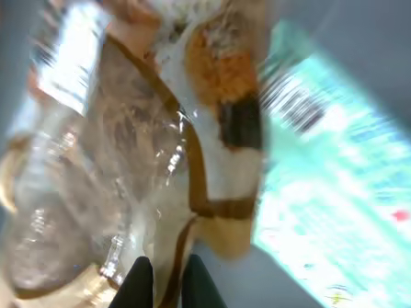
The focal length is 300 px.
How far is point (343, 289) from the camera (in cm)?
13.0
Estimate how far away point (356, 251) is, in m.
0.12
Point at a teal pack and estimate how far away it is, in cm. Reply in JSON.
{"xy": [336, 192], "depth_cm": 11.8}
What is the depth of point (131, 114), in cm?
13.6
